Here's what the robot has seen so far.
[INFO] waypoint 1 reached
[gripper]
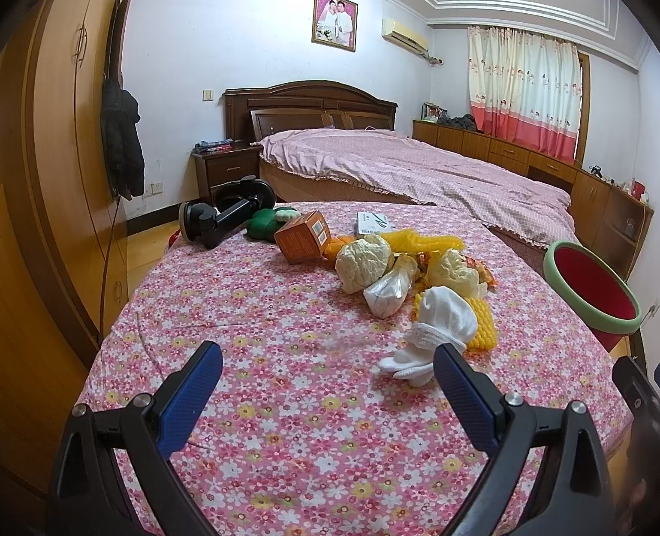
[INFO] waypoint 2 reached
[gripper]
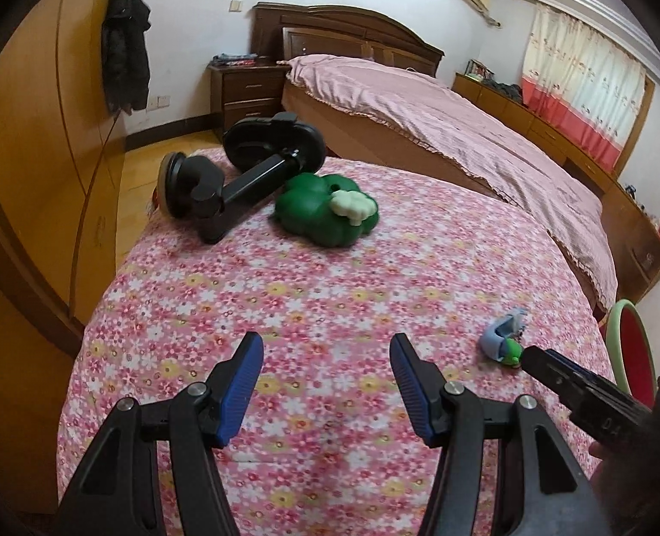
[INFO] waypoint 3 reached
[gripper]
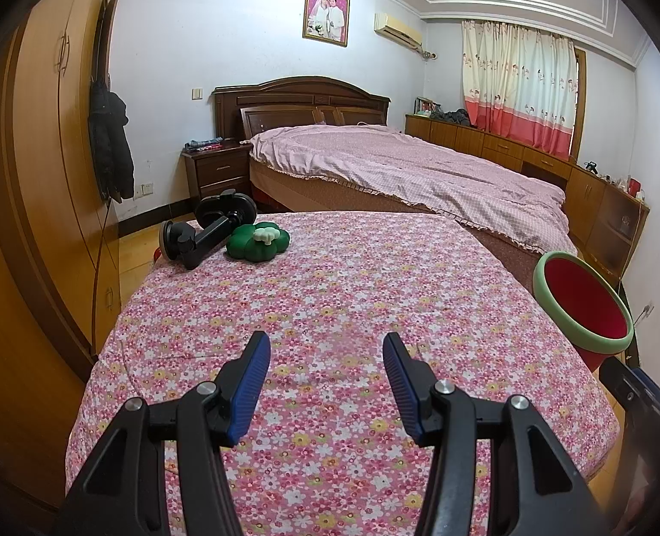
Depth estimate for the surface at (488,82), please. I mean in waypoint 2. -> 214.3 cm
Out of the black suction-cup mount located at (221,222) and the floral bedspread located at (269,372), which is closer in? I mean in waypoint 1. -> the floral bedspread
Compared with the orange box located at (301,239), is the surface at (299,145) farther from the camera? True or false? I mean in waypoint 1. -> true
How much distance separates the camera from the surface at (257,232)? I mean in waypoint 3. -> 35.3 cm
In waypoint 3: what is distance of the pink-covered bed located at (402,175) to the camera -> 105.5 cm
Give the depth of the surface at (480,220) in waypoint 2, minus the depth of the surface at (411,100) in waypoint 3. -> -272.4 cm
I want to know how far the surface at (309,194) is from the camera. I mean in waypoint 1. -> 142.0 cm
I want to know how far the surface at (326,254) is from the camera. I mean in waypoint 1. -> 31.0 cm
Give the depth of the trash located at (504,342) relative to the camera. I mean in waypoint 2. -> 16.1 cm
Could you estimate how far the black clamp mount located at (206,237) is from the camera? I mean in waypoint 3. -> 34.9 cm
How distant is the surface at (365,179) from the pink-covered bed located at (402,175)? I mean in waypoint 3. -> 16.0 cm
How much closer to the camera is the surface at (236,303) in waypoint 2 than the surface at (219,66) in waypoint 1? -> 128.5 cm
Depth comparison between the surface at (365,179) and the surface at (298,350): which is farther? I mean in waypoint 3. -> the surface at (365,179)
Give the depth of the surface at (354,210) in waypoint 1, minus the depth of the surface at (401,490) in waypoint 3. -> 35.2 cm
